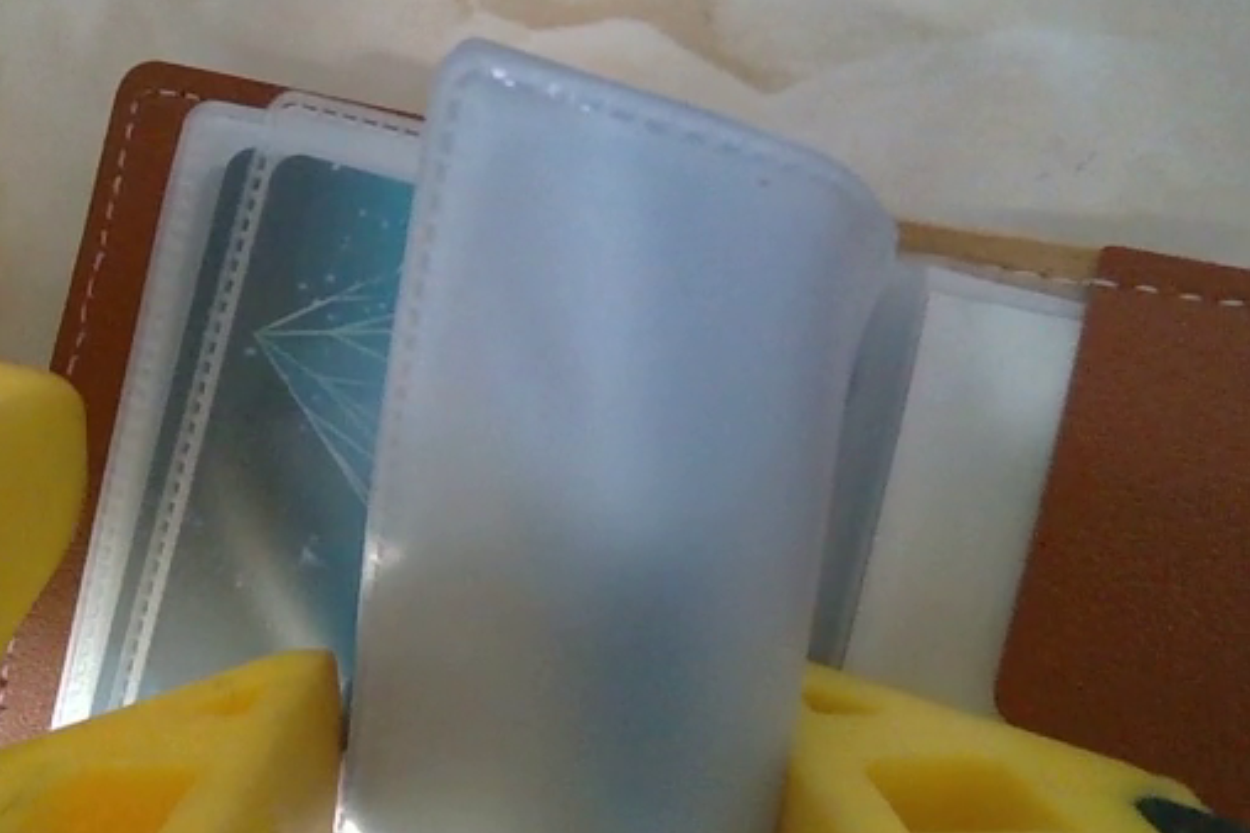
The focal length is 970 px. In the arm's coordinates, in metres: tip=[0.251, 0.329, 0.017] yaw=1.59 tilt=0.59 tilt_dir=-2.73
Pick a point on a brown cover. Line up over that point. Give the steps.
Brown cover: pixel (1162, 627)
Going straight down, the gripper lands at: (532, 702)
Offset right in the image ≈ 0.057 m
Offset up in the image ≈ 0.008 m
Image right, in the arm's axes = (cos(yaw), sin(yaw)) = (cos(1.59), sin(1.59)) = (-0.019, 1.000)
Image up, in the arm's axes = (-sin(yaw), cos(yaw)) = (-1.000, -0.019)
Move = offset right * image right + offset up * image up = 0.057 * (-0.019, 1.000) + 0.008 * (-1.000, -0.019) = (-0.009, 0.057) m
Target = tip + move = (0.251, 0.329) + (-0.009, 0.057) = (0.242, 0.386) m
Length of the move = sqrt((-0.009)^2 + 0.057^2) = 0.058 m
Lined up before moving (within 0.02 m)? 0.058 >= 0.02, so no
